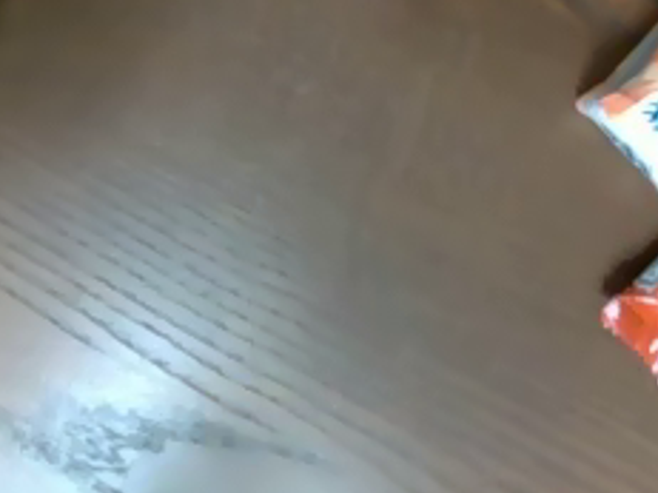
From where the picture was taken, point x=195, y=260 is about three hundred thirty-six millimetres away.
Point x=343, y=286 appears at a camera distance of three hundred thirty-seven millimetres.
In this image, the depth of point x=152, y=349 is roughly three hundred forty-one millimetres.
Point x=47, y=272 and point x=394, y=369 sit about one hundred thirty millimetres from each other.
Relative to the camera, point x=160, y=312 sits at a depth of three hundred thirty-nine millimetres.
